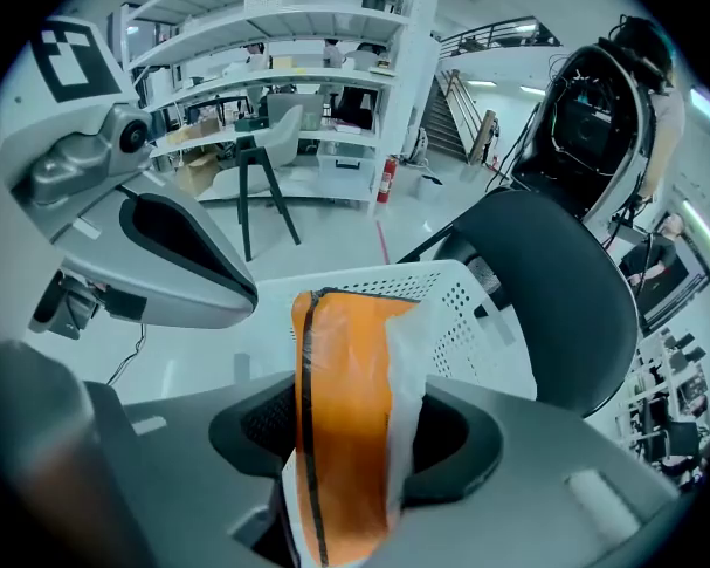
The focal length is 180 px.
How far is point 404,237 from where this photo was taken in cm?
137.6

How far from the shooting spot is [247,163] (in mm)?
610

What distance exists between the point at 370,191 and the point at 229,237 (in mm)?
1126

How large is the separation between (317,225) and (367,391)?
4.501 feet

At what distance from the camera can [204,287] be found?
72 millimetres

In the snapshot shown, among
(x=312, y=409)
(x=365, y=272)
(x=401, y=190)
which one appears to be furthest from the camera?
(x=401, y=190)

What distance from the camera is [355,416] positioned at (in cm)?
6.4

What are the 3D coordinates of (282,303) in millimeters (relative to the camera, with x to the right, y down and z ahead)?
(-105, 29, 244)

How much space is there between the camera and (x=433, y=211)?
170.6 cm

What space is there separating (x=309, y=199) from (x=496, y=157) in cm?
491.3

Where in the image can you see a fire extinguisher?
(384, 177)

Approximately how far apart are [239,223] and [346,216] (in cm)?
87.5

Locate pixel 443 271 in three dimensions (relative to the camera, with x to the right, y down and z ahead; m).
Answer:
(0.160, -0.023, 0.299)

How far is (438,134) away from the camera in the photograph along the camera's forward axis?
295.4 centimetres

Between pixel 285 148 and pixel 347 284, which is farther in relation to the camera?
pixel 285 148

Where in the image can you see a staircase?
(447, 115)

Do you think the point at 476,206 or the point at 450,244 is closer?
the point at 476,206

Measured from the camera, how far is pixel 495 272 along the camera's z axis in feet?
0.924

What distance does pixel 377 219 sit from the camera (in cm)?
145.4
